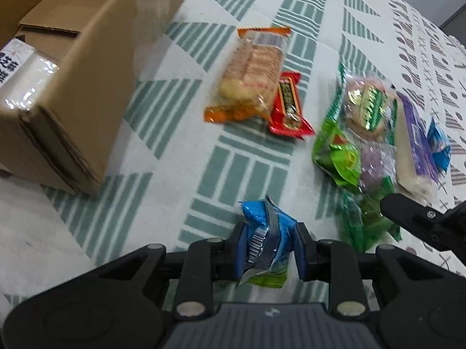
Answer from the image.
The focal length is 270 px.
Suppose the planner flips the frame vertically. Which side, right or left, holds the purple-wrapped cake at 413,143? right
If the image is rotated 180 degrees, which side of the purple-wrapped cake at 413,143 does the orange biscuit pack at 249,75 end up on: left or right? right
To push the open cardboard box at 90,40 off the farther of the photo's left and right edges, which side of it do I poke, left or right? left
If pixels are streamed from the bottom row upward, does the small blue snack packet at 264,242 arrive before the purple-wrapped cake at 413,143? yes
